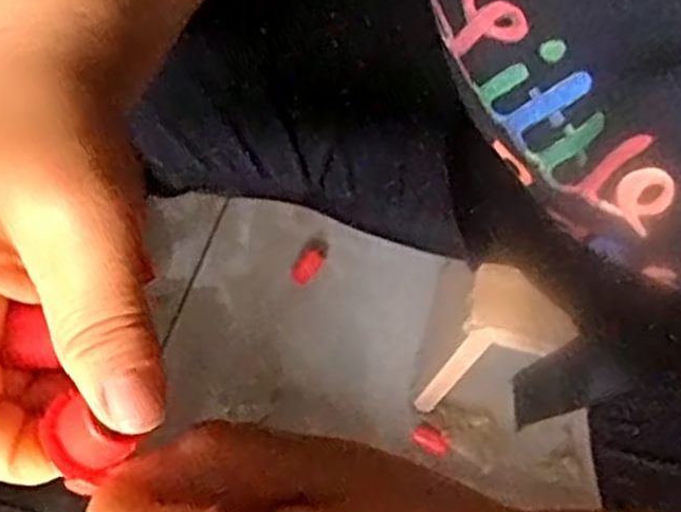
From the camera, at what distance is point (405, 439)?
2.601 feet

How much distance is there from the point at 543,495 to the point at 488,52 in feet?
1.866

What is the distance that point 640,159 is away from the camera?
0.866ft

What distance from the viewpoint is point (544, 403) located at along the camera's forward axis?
0.455 m

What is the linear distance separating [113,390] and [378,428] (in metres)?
0.625

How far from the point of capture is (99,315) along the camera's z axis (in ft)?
0.647

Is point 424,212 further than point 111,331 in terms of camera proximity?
Yes

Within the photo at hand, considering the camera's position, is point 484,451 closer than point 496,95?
No

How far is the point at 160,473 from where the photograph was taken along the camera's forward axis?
19.8 cm

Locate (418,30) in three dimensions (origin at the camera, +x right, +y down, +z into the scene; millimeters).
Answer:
(39, -112, 416)

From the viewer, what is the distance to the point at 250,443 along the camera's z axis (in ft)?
0.682

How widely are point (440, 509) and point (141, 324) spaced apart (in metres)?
0.087

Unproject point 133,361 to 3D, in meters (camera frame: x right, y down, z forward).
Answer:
(-0.050, 0.026, 0.200)

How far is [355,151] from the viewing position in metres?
0.424

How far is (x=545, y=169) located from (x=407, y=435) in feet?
1.802

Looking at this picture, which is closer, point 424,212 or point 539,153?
point 539,153

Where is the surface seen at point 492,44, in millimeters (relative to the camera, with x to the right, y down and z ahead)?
(50, -70, 279)

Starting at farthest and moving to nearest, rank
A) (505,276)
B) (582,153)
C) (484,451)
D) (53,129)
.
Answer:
(484,451)
(505,276)
(582,153)
(53,129)

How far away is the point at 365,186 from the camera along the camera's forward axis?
17.18 inches

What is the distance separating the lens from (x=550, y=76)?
27.0 centimetres

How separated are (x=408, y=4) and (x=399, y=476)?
0.272m

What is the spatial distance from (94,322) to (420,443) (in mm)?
608

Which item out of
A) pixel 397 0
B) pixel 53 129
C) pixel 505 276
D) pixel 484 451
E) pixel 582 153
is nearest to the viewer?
pixel 53 129
